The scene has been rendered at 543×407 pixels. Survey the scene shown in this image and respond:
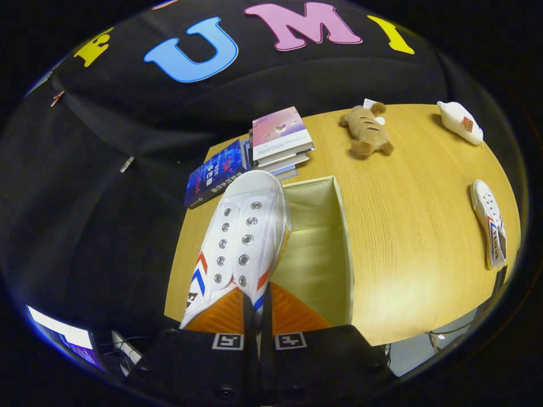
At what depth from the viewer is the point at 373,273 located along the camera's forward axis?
292mm

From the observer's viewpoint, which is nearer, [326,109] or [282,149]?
[282,149]

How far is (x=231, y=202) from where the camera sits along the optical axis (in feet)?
0.567

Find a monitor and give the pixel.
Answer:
[62,334]

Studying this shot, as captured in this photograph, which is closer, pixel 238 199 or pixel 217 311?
pixel 217 311

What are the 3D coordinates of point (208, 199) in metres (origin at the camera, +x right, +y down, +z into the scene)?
(-0.215, -0.018, 0.614)

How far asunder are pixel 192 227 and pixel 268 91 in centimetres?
65.1

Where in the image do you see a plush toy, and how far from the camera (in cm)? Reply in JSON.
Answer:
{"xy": [366, 131], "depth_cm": 41.9}

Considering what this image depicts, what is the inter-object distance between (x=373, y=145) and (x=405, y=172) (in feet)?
0.376

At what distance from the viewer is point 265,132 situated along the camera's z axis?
1.720 ft

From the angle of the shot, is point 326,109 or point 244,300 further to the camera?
point 326,109

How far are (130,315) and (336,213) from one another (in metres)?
0.964

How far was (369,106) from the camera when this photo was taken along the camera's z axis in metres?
0.465

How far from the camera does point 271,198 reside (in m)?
0.161

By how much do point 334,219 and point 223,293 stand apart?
27.5cm

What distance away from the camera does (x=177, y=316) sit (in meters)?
0.377

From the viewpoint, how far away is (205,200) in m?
0.603

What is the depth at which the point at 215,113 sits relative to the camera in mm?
702

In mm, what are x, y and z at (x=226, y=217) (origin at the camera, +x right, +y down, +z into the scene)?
(-41, 14, 164)
